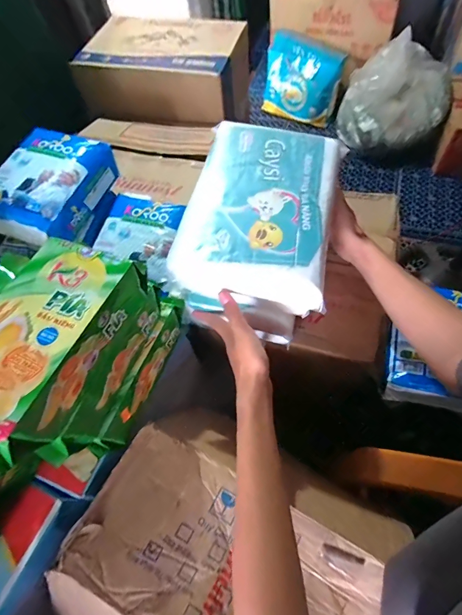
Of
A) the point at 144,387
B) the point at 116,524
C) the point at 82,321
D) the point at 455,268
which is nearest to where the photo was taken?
the point at 82,321

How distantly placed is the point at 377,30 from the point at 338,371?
175.3cm

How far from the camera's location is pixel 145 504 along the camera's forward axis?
1.331 feet

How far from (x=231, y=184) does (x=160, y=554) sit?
486mm

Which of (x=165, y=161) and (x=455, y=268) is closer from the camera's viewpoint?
(x=165, y=161)

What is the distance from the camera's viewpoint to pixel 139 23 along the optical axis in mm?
1072

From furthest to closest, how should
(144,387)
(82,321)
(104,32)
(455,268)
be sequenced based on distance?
(455,268), (104,32), (144,387), (82,321)

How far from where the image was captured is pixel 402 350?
1.796 ft

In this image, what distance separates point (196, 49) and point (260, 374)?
0.948 m

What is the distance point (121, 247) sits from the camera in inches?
24.82

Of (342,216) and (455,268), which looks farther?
(455,268)

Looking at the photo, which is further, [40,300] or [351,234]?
[351,234]

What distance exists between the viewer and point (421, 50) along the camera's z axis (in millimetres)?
1445

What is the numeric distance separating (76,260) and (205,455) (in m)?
0.289

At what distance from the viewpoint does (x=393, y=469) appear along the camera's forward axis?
0.450 metres

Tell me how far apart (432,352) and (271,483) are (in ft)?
0.928

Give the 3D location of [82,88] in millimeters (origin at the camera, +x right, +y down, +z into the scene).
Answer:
(-407, -599, 992)

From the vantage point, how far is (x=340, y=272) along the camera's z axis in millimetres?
650

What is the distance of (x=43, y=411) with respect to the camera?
311mm

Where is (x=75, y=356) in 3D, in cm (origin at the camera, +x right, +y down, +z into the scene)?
(-15.2, 5.0, 33.2)

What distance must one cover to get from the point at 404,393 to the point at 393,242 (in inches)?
22.87

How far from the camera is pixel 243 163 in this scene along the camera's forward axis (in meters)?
0.501

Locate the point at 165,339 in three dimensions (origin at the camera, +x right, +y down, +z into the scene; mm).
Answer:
(-96, 49, 494)
